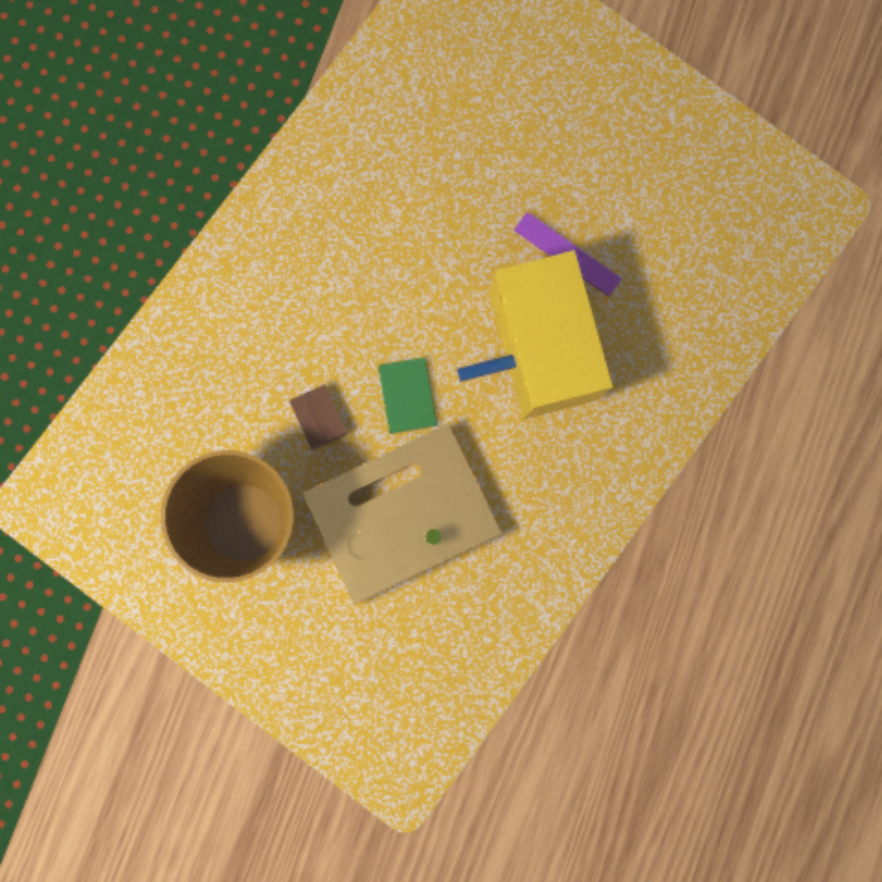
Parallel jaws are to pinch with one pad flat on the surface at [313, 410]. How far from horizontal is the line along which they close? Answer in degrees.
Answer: 90
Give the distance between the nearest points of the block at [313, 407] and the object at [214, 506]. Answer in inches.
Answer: 1.6
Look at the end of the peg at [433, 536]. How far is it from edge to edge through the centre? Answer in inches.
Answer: 0.4
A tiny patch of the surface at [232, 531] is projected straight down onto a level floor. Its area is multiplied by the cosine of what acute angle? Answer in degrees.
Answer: 0
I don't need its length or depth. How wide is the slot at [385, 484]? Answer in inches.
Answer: 0.4
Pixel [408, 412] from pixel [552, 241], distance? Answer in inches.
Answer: 6.5
